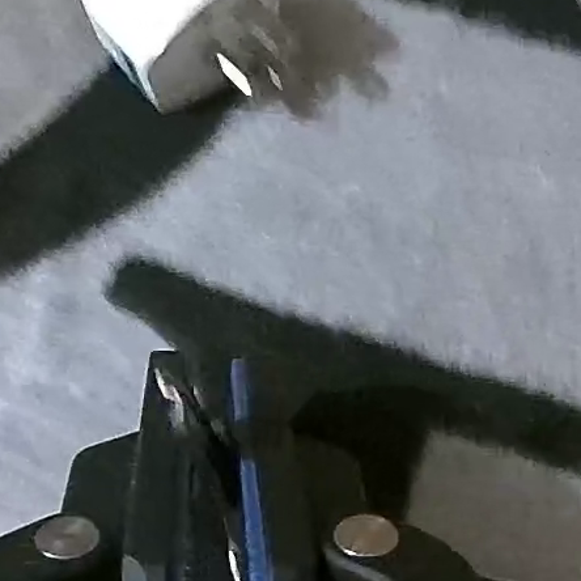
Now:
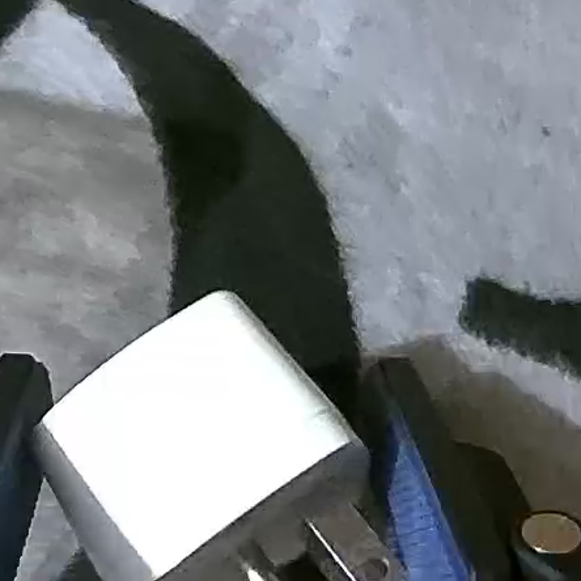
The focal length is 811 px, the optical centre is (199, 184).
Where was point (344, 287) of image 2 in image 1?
out of view
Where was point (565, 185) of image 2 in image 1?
out of view
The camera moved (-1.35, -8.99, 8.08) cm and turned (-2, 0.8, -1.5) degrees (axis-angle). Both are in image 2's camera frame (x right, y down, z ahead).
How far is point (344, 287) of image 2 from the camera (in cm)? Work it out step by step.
Same point in image 1: out of view, so can't triangulate
Depth ≈ 14.6 cm
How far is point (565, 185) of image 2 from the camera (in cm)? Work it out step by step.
Same point in image 1: out of view, so can't triangulate
Depth ≈ 15.5 cm
